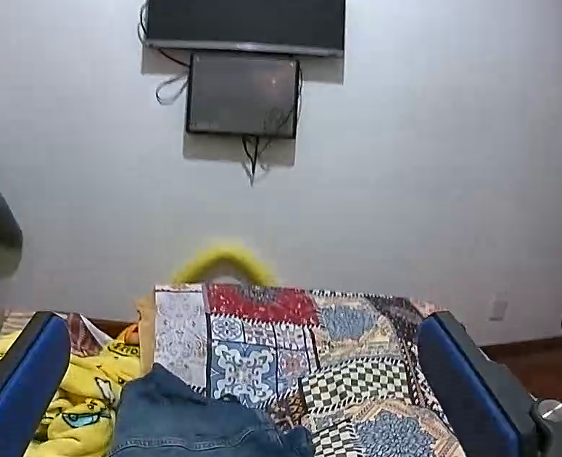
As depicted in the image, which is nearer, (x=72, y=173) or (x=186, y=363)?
(x=186, y=363)

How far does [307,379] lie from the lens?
30.16 inches

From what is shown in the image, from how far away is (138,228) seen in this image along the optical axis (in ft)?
5.41

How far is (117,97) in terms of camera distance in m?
1.53

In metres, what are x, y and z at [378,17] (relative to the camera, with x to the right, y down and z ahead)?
(0.398, -0.816, 1.574)

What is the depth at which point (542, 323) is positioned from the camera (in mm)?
1986

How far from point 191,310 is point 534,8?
1.95 meters

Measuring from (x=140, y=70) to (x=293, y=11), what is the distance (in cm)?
60.8

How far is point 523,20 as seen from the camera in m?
1.64

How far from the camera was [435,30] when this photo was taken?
1.61 metres

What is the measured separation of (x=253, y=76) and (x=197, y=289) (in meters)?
0.86

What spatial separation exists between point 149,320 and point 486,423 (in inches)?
31.00

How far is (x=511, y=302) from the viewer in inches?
76.12

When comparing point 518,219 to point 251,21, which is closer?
point 251,21

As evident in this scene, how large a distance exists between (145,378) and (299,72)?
1320 millimetres

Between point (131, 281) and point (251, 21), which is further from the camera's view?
point (131, 281)

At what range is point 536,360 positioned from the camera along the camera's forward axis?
6.322 feet

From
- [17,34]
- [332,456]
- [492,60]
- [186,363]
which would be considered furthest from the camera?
[492,60]

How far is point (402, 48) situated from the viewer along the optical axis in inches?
63.41

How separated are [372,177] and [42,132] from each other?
1.31 m

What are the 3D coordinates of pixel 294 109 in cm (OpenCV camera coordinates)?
(5.0, -42.0, 154.3)

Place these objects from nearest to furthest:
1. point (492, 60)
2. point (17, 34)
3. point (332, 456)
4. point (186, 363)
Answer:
point (332, 456) → point (186, 363) → point (17, 34) → point (492, 60)

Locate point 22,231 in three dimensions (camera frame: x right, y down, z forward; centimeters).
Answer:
(-104.1, 3.0, 158.9)
